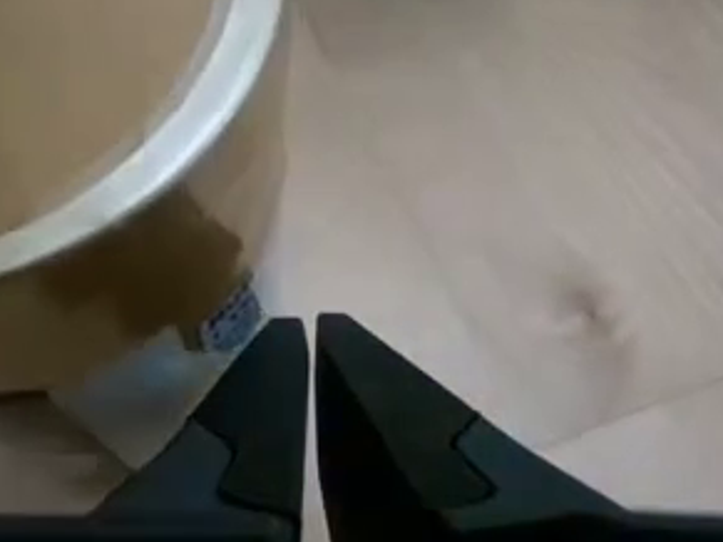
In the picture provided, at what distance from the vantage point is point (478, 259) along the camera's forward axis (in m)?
0.178

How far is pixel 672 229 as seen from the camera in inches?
7.30

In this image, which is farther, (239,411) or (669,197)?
(669,197)

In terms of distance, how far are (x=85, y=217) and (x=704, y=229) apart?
0.146 meters

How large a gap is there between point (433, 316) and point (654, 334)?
0.044m

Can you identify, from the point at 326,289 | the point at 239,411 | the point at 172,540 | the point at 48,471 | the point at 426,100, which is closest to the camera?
the point at 172,540

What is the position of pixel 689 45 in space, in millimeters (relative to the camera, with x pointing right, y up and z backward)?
(78, 55, -205)

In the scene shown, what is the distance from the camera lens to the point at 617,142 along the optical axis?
192 millimetres

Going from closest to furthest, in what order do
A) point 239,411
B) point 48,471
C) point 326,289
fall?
point 239,411 < point 48,471 < point 326,289

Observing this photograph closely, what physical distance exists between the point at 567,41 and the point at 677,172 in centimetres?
4.1

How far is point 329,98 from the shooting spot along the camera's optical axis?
18.9 centimetres

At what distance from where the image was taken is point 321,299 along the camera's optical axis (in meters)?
0.171

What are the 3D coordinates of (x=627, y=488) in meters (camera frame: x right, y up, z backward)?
(0.048, -0.040, -0.164)

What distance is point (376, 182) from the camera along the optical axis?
0.598 feet

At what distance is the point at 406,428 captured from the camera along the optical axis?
0.074 metres

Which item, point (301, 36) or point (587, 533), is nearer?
point (587, 533)

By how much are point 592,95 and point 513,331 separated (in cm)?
6.3

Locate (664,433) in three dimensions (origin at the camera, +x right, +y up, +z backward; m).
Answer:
(0.057, -0.031, -0.168)

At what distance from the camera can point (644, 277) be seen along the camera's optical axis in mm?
180

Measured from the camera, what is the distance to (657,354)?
174 millimetres

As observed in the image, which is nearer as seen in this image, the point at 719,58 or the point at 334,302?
the point at 334,302

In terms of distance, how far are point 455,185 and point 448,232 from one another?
0.47 inches

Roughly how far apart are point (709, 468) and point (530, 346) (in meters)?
0.038
